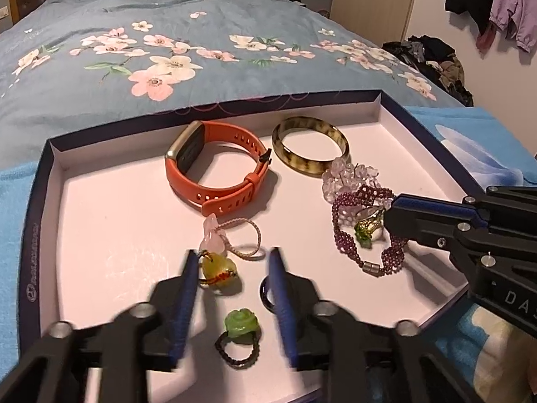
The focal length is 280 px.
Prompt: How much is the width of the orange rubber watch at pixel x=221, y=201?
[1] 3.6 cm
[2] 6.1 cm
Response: [2] 6.1 cm

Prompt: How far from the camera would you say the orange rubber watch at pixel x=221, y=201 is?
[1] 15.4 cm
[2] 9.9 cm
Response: [1] 15.4 cm

